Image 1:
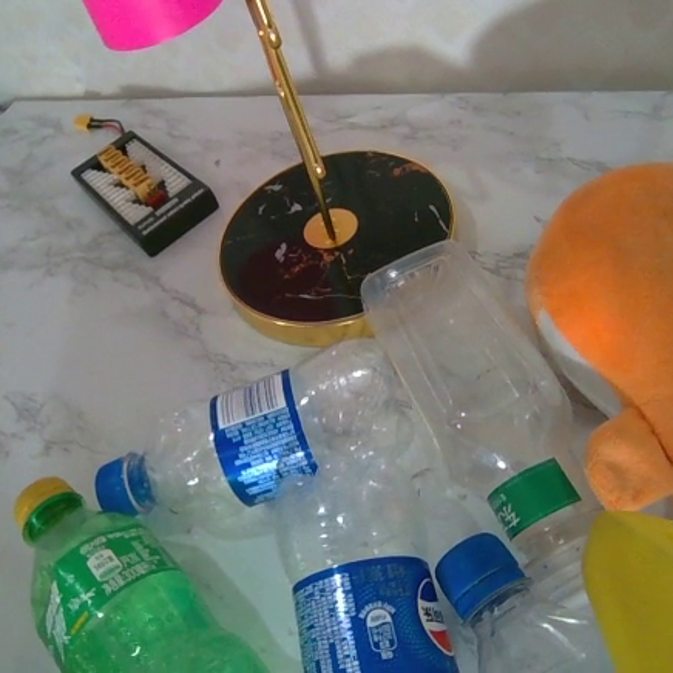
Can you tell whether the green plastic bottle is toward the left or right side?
Left
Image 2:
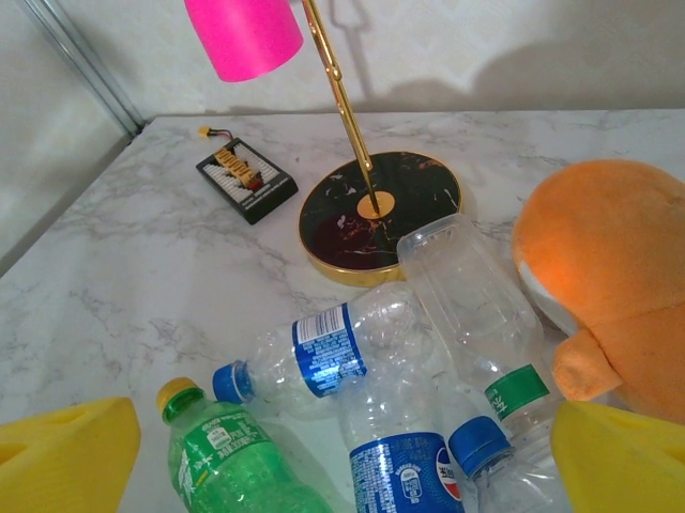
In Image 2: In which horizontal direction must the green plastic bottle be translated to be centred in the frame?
Right
